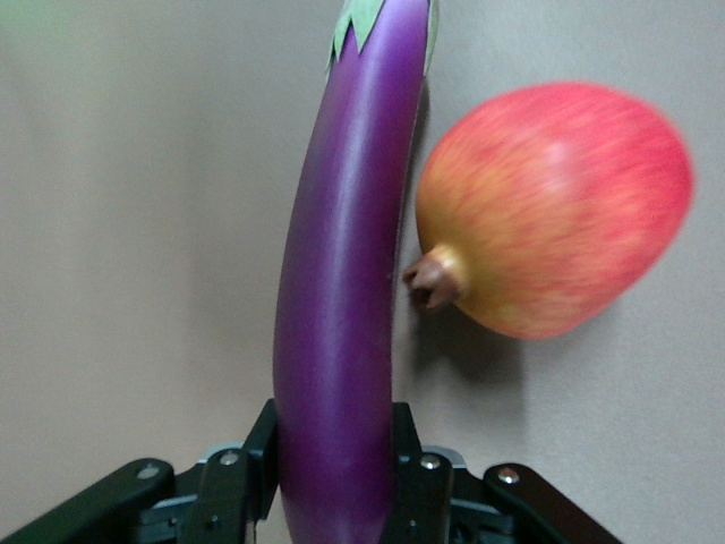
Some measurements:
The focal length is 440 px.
(1) Please tell me the depth of pixel <540, 415> as seen from the camera.
A: 270 mm
B: 445 mm
C: 734 mm
D: 164 mm
Solution: D
(2) For this image, is the red fruit located at <556, 210> less than 200 mm away from the camera?
A: Yes
B: No
Solution: A
(3) the depth at the eggplant located at <340, 283>?
A: 74 mm
B: 116 mm
Solution: B
(4) Determine the distance from the red fruit located at <556, 210> to the eggplant located at <340, 283>.
A: 581 mm
B: 56 mm
C: 267 mm
D: 123 mm
Solution: B
